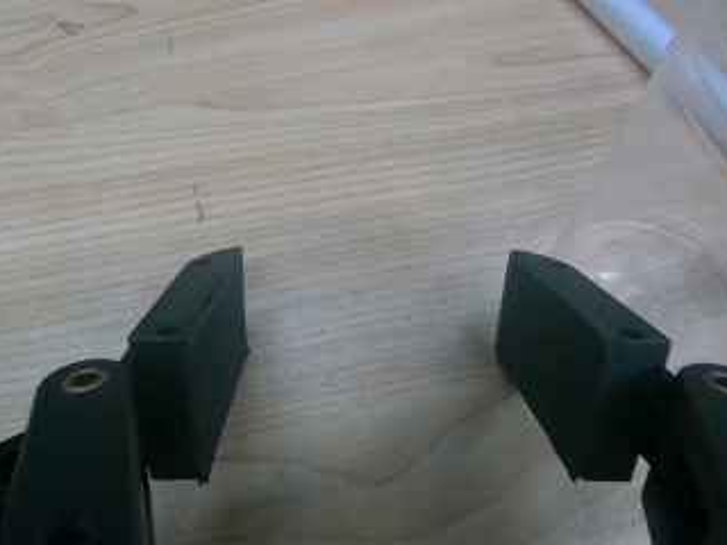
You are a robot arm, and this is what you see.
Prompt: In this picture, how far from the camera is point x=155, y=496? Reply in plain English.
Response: Around 9.0 cm.

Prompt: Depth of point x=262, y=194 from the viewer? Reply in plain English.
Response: It's 12.5 cm away.

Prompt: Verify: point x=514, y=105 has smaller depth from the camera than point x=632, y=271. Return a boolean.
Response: False

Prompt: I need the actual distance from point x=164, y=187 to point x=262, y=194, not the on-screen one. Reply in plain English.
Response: About 2.5 cm apart.

